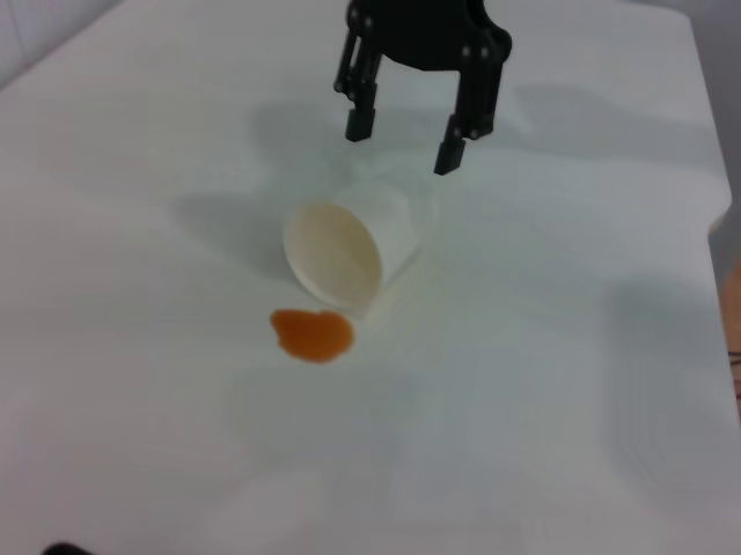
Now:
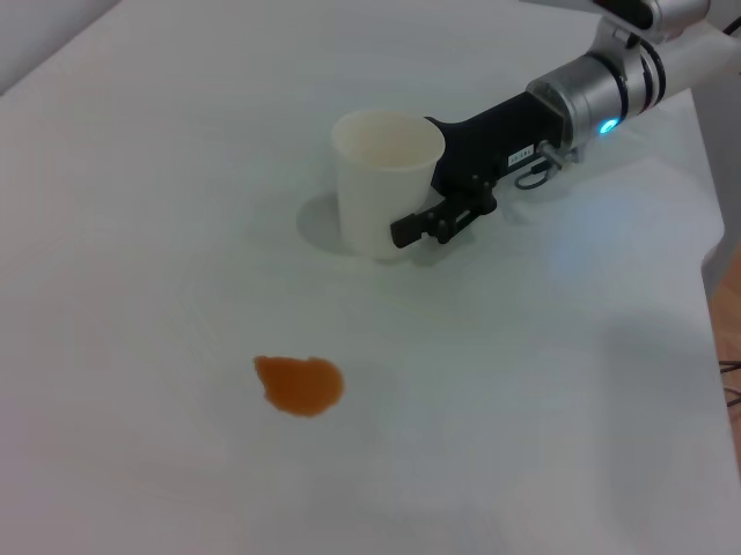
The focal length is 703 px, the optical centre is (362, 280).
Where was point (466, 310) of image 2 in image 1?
[474, 271]
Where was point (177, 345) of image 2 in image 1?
[196, 297]
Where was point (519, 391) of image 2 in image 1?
[524, 344]
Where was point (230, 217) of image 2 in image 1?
[248, 183]
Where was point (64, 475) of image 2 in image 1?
[88, 410]
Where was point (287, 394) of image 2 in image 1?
[300, 343]
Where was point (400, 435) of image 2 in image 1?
[407, 381]
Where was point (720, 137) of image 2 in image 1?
[733, 122]
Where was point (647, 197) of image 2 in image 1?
[656, 169]
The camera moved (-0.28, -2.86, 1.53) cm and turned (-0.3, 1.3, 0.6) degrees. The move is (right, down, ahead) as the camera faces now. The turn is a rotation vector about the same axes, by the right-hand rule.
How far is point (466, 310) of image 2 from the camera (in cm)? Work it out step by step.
Same point in image 1: (474, 271)
Lens distortion: small
With the camera's turn undone = (474, 271) rotated by (0.3, -1.3, -0.6) degrees = (458, 266)
Parallax in y = 266 − 310 = -44 px
Pixels from centre = 266 − 280 = -14 px
Depth = (focal length × move down − pixels from centre × move ahead) ÷ parallax = (703 × (-2.86) − (-14) × 1.53) ÷ (-44) = (-2010.58 − (-21.42)) ÷ (-44) = -1989.16 ÷ (-44) = 45.2 cm
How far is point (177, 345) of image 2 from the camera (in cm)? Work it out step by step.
Same point in image 1: (196, 297)
Lens distortion: small
With the camera's turn undone = (196, 297) rotated by (0.3, -1.3, -0.6) degrees = (179, 295)
Parallax in y = 295 − 345 = -50 px
Pixels from centre = 295 − 280 = 15 px
Depth = (focal length × move down − pixels from centre × move ahead) ÷ parallax = (703 × (-2.86) − 15 × 1.53) ÷ (-50) = (-2010.58 − 22.95) ÷ (-50) = -2033.53 ÷ (-50) = 40.7 cm
